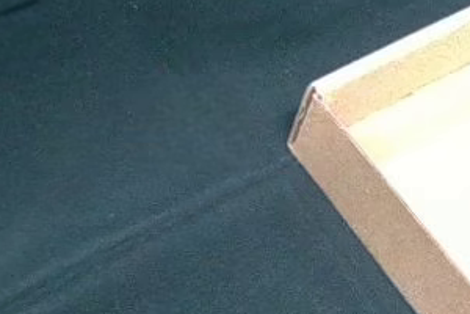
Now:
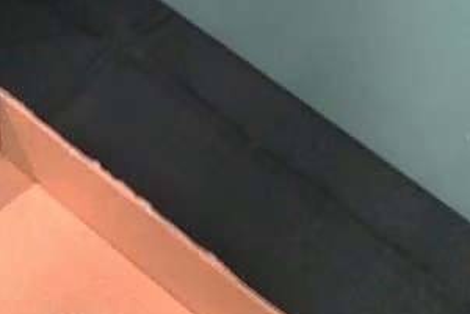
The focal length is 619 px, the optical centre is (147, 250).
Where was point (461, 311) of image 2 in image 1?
out of view
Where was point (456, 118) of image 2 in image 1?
out of view
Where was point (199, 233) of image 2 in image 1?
out of view
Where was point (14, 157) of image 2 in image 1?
out of view
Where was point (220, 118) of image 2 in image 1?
out of view
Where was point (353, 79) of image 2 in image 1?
out of view
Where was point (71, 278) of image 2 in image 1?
out of view
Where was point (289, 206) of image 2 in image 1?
out of view
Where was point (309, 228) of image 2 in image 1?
out of view
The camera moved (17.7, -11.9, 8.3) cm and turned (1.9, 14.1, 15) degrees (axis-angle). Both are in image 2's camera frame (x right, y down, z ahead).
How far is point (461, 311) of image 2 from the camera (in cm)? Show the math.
Match in image 1: out of view, so can't triangulate
Depth by eye ≈ 27.7 cm
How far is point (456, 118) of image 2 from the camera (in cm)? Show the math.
Match in image 1: out of view, so can't triangulate
Depth by eye ≈ 57.2 cm
